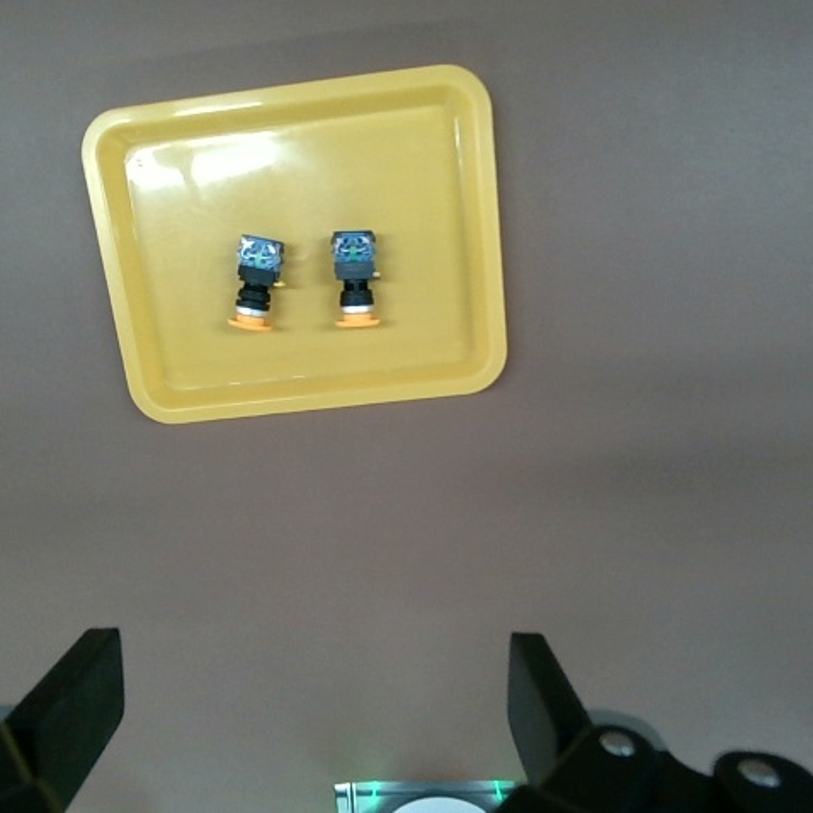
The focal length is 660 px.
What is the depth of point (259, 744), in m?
0.687
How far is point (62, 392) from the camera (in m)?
0.614
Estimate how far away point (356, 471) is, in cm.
61.6
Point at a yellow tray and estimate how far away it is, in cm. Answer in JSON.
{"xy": [431, 165], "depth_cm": 55.3}
